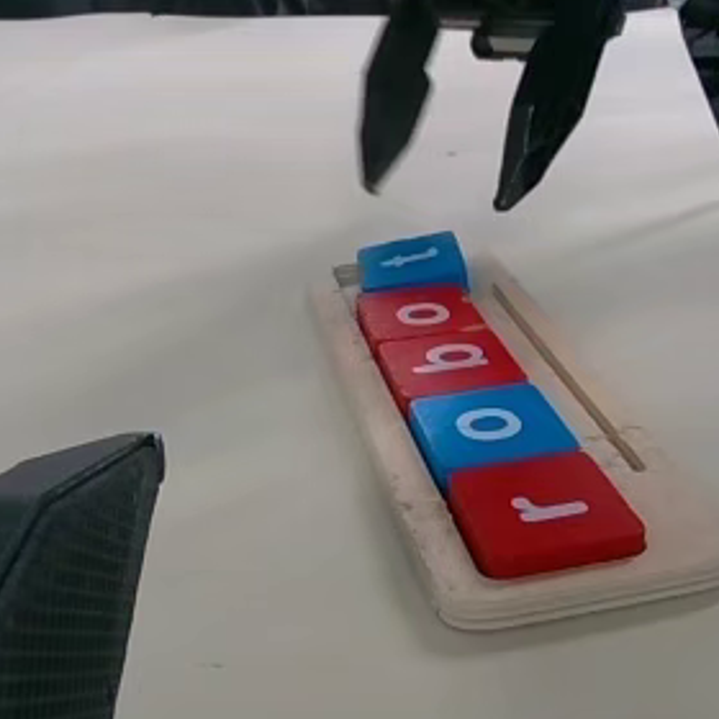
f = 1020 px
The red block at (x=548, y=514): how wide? 3.2 centimetres
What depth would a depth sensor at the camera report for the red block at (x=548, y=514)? 19.0 centimetres
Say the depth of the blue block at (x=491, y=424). 21.9 centimetres
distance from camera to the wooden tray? 18.8 centimetres
